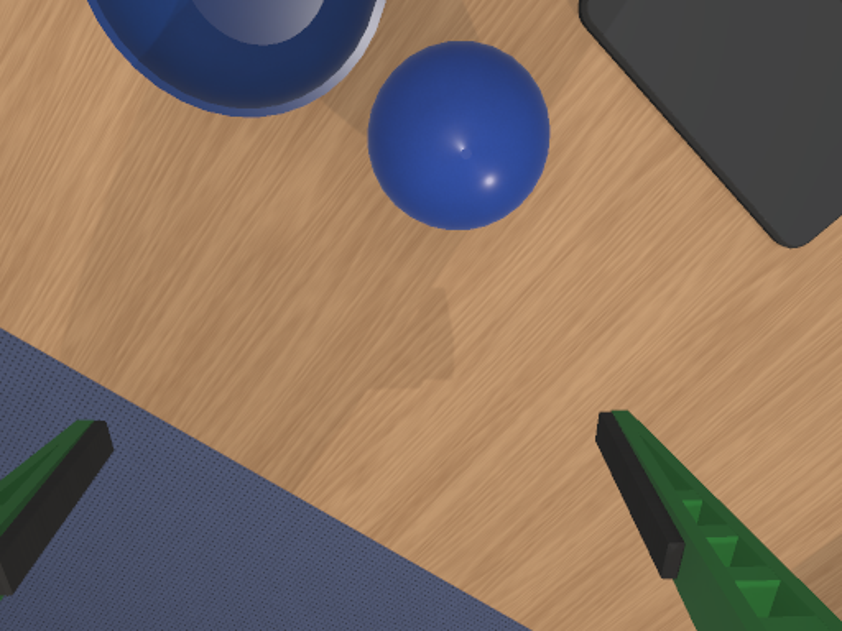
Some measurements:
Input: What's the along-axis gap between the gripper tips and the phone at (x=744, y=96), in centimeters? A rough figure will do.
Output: 16 cm
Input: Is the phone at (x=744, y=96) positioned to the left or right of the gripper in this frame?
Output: right
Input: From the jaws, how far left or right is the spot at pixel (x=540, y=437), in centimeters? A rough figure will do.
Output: 8 cm to the right
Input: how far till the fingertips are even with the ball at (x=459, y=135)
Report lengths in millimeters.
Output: 100 mm
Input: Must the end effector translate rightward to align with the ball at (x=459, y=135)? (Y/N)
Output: Y
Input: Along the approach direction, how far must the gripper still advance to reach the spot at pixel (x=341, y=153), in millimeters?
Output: 166 mm
